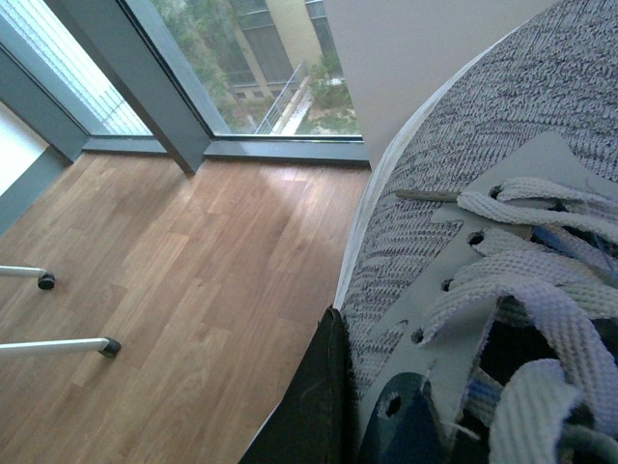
Input: How far from the floor at x=194, y=272 is the spot at pixel x=551, y=147?
Output: 109.5 cm
Input: In this picture, how far from the camera is the spot at pixel x=143, y=285?
Output: 114.6 cm
Input: Depth estimate for the floor at x=194, y=272, please.
Output: 110.6 cm
